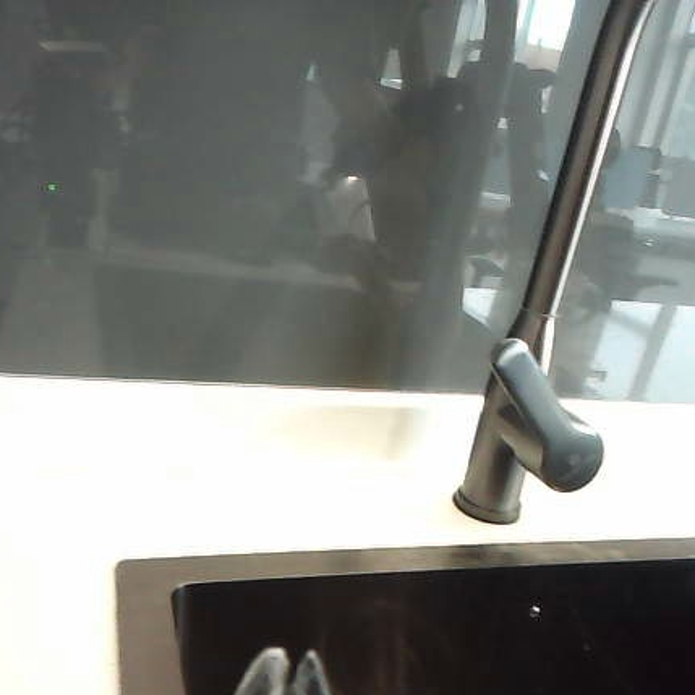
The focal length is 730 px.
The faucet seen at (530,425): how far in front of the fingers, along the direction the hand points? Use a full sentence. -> Projected onto the approach axis, the distance from the fingertips to the faucet seen at (530,425) comes to 11 inches.
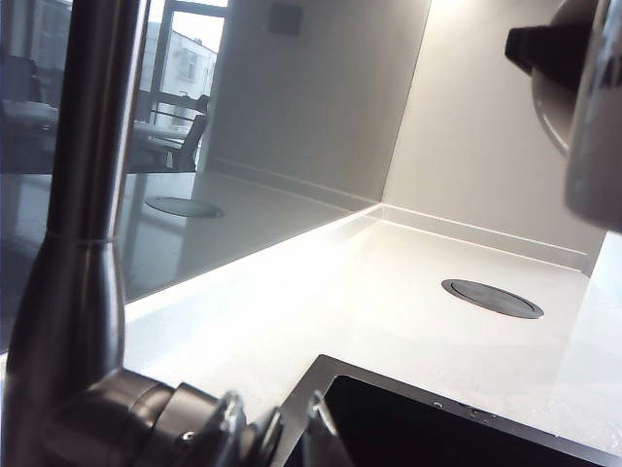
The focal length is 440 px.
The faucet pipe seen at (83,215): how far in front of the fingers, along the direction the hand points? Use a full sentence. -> Projected onto the approach axis, the distance from the fingertips to the faucet pipe seen at (83,215) comes to 3 inches.
